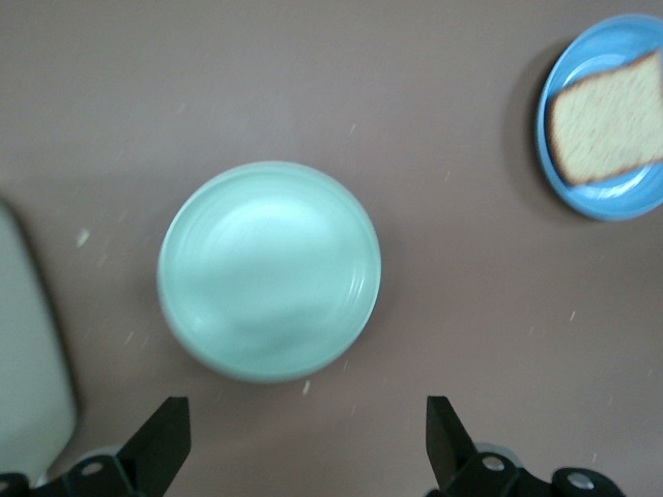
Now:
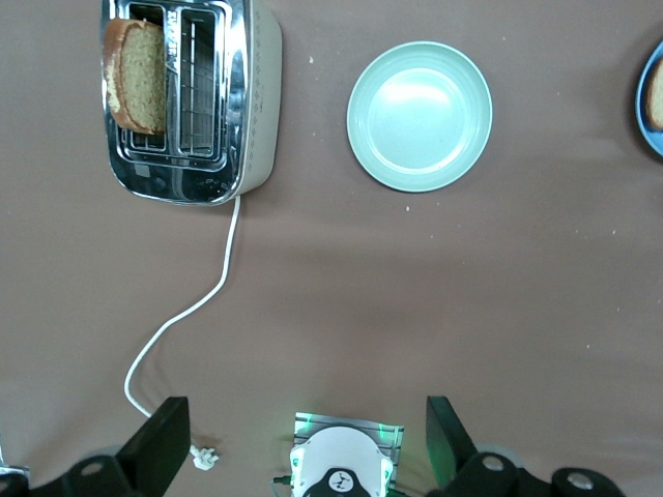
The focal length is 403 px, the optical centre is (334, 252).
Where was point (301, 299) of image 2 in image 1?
out of view
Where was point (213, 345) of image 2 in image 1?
out of view
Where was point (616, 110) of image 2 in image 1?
[522, 174]
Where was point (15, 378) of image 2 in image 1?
out of view
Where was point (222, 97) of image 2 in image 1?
out of view
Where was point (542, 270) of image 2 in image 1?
[509, 393]
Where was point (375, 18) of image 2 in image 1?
[160, 151]
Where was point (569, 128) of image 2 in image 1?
[477, 213]
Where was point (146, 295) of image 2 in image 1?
out of view
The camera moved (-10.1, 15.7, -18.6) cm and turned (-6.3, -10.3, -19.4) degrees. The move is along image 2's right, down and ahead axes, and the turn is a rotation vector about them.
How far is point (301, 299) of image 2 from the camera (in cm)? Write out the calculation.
Same point in image 1: out of view, so can't triangulate
Estimated depth ≈ 66.1 cm
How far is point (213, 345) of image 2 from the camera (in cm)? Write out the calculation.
Same point in image 1: out of view, so can't triangulate
Estimated depth ≈ 69.3 cm
